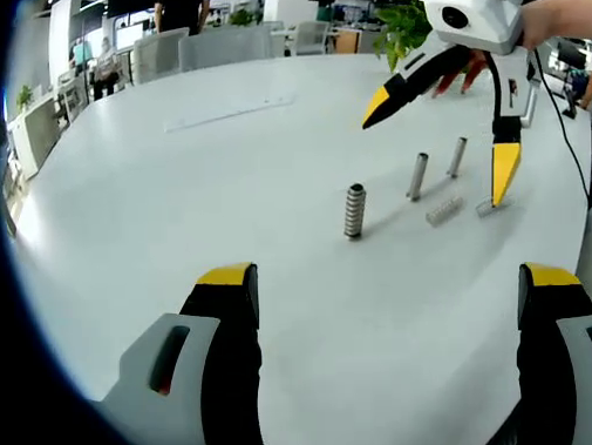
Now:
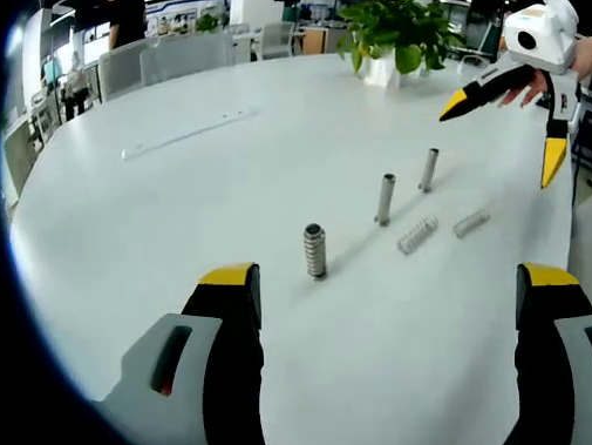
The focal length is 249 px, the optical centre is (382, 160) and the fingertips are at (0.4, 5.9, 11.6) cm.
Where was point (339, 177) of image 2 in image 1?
[375, 158]
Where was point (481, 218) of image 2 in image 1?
[502, 204]
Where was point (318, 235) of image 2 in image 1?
[361, 193]
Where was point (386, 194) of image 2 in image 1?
[418, 171]
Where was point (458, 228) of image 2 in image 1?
[480, 209]
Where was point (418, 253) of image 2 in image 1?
[444, 227]
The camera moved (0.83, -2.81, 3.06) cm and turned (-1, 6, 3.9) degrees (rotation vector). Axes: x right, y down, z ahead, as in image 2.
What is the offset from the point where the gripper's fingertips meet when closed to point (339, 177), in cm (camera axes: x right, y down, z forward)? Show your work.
Same point in image 1: (375, 158)
Lens distortion: small
Corrected for the turn = (375, 158) rotated by (1, -6, -3.9) degrees = (348, 155)
Parallax in y = 155 − 177 = -22 px
Pixels from centre = 155 − 160 = -5 px
Depth = (focal length × move down − pixels from centre × move ahead) ÷ parallax = (249 × (-2.81) − (-5) × 3.06) ÷ (-22) = (-699.69 − (-15.3)) ÷ (-22) = -684.39 ÷ (-22) = 31.1 cm
Right of the camera = (x − centre x) × depth ÷ focal length = (339 − 382) × 31.1 ÷ 249 = -5.4 cm
Down from the camera = (y − centre y) × depth ÷ focal length = (177 − 160) × 31.1 ÷ 249 = 2.1 cm
Offset = (right, down, depth) − fingertips = (-5.4, 2.1, 31.1) − (0.4, 5.9, 11.6) = (-5.8, -3.8, 19.5) cm
Between the fingers? no
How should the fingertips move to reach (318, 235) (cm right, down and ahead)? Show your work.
Same point in image 1: (361, 193)
Lens distortion: too large to triangulate
Depth ≈ 16.3 cm
Right of the camera ≈ -4.4 cm
Down from the camera ≈ 5.2 cm
Offset = (right, down, depth) − fingertips = (-4.4, 5.2, 16.3) − (0.4, 5.9, 11.6) = (-4.8, -0.7, 4.7) cm
Between the fingers? no
